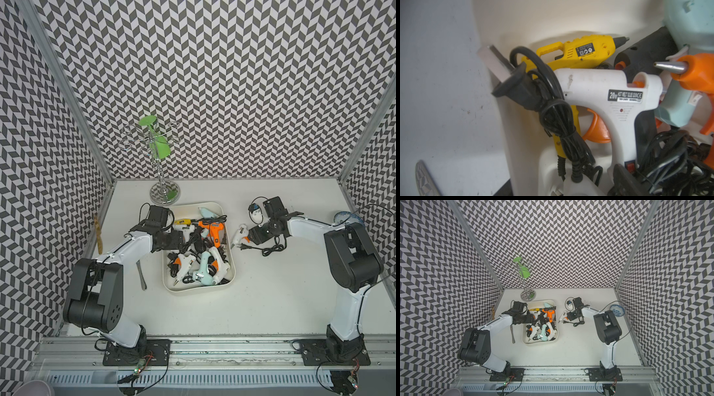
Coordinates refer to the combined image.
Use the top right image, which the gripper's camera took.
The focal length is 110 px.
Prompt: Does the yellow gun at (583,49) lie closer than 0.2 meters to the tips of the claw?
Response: yes

